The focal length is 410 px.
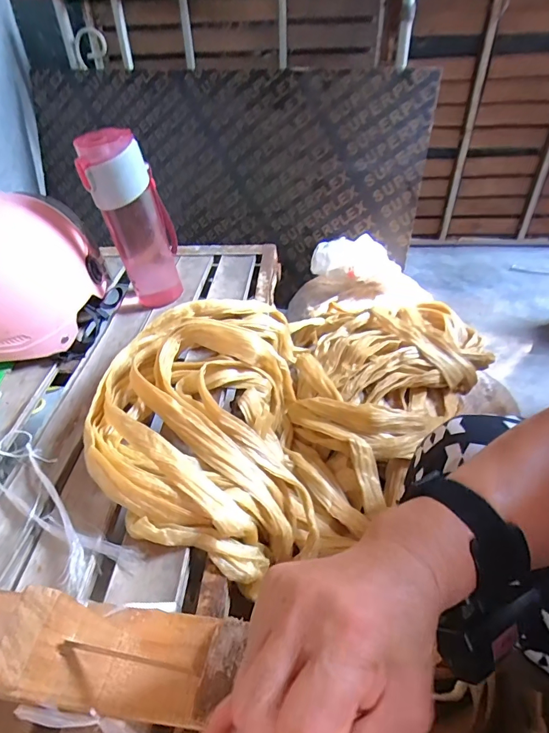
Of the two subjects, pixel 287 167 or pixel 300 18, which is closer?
pixel 287 167

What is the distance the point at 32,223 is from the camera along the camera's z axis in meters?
0.485

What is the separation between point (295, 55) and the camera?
1247 mm

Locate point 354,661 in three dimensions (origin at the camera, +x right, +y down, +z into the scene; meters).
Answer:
(0.031, 0.112, 0.158)

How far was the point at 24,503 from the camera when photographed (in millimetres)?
375

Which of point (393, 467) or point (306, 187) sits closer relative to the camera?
point (393, 467)

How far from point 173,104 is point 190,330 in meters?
0.999

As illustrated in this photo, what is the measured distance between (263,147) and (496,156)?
1079 mm

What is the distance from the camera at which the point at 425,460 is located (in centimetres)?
37.7

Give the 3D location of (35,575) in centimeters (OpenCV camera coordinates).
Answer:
(-19.2, 16.8, 33.3)

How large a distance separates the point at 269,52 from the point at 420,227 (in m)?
0.863

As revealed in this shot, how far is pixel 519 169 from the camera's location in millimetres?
1720

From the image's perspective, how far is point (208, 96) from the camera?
1.167 meters

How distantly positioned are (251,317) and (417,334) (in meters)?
0.264

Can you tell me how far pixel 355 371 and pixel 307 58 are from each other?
117.4 centimetres

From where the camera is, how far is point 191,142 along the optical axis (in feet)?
3.946

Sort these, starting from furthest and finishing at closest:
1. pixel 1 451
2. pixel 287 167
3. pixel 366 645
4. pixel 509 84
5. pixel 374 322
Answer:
pixel 509 84 > pixel 287 167 > pixel 374 322 > pixel 1 451 > pixel 366 645

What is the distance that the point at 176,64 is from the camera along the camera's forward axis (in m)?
1.286

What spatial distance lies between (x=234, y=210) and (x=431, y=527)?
118.1cm

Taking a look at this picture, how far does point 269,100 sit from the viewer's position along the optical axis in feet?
3.711

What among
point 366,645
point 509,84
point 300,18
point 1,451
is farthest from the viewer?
point 509,84

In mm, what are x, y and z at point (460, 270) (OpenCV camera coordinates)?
(723, -375, 1610)

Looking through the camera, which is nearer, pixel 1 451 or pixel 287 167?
pixel 1 451
